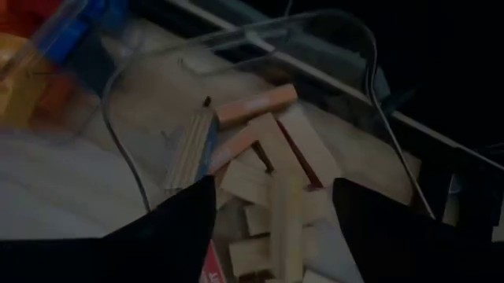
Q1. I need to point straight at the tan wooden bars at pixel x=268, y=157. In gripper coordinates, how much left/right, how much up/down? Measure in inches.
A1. right: 0.1, down: 1.5

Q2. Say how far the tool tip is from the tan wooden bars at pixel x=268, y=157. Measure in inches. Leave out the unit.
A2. 4.7

